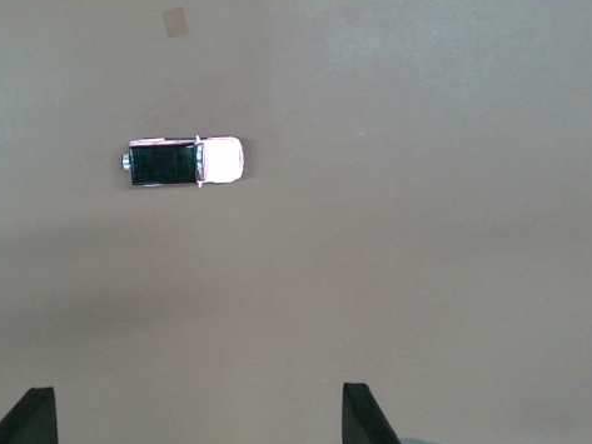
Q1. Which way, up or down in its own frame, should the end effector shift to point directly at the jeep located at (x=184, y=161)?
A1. up

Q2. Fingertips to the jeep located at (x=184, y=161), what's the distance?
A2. about 15.7 inches

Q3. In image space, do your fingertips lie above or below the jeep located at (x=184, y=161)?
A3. below

